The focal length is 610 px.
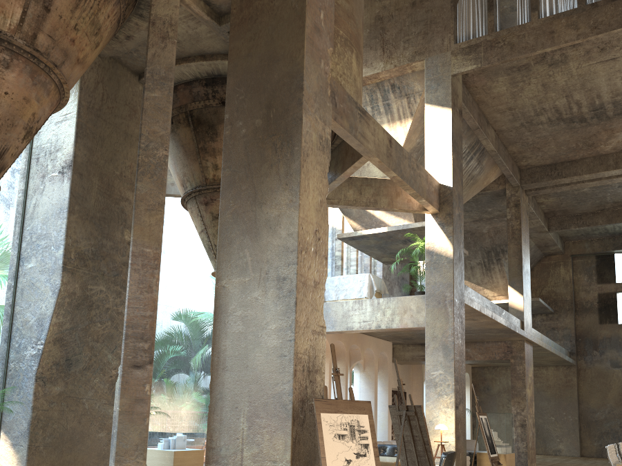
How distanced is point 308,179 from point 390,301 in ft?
24.3

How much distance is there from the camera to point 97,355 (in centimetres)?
841

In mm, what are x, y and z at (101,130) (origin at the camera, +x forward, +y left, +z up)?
(8861, 2981, 1451)

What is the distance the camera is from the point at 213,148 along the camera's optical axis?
31.7ft

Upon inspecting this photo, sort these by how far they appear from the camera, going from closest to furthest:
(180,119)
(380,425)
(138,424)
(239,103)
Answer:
(138,424), (239,103), (180,119), (380,425)

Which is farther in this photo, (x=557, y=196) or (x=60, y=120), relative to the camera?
(x=557, y=196)

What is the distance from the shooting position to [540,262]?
91.3 feet

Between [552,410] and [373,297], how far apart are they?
15407 millimetres

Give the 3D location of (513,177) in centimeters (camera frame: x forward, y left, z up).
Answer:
(1925, -625, 169)

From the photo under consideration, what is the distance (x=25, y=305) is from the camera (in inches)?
320

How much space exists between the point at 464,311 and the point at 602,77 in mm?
6350

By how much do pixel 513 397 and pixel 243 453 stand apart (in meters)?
14.2

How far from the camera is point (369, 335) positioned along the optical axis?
18.6 m

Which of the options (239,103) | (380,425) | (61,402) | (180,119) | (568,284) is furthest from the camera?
(568,284)

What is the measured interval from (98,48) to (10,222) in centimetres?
4031

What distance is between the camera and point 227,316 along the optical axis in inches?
258

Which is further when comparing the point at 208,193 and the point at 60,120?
the point at 208,193

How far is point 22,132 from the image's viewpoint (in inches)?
260

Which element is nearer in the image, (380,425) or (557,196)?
(380,425)

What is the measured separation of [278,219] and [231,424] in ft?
7.29

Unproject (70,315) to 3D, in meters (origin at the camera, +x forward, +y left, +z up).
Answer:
(8.00, 3.22, -1.09)

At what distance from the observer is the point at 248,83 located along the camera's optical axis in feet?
23.9

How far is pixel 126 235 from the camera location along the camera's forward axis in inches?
353
